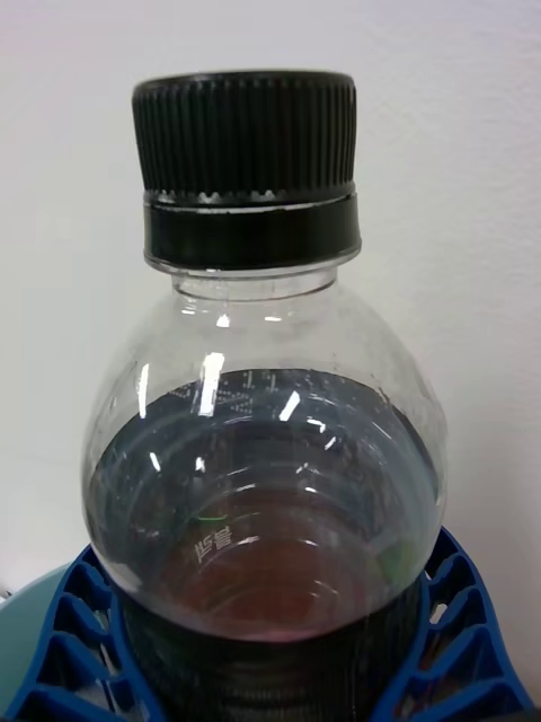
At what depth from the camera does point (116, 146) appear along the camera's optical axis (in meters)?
0.307

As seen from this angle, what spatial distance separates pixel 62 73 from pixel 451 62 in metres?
0.250

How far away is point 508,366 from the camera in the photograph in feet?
0.922

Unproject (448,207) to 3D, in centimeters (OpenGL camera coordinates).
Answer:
(10.8, 9.4, -26.1)

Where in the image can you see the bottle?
[265,474]

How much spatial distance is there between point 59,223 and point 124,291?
2.86 inches

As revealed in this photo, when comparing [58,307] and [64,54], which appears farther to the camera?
[58,307]

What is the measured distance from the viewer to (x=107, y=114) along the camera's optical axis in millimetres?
301

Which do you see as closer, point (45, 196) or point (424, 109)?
point (424, 109)

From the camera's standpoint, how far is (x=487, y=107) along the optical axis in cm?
23.9

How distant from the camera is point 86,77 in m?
0.295

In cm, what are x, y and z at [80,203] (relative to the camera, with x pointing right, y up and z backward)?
(-13.9, 12.1, -33.1)

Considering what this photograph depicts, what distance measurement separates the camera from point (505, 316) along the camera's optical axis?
0.270 m

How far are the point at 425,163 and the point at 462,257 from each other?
60 mm

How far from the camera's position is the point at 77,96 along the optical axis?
0.990 feet

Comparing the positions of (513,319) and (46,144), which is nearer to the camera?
(513,319)

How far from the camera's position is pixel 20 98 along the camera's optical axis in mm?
315

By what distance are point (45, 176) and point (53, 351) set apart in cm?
14.7
